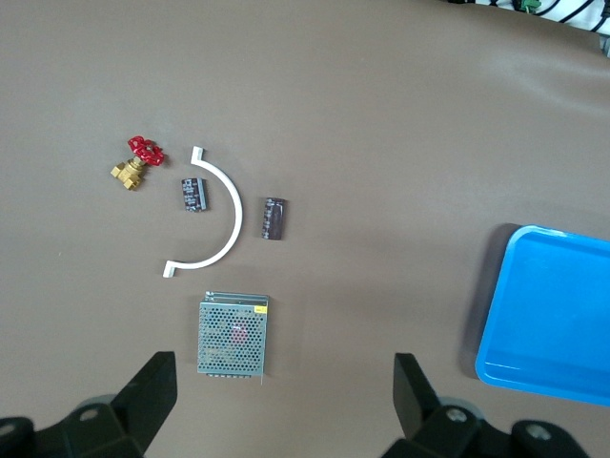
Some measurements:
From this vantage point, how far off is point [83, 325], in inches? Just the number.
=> 22
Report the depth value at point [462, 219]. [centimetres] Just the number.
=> 59
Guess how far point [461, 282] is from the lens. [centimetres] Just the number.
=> 60
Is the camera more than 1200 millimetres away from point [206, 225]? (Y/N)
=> N
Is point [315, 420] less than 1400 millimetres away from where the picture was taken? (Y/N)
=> Y
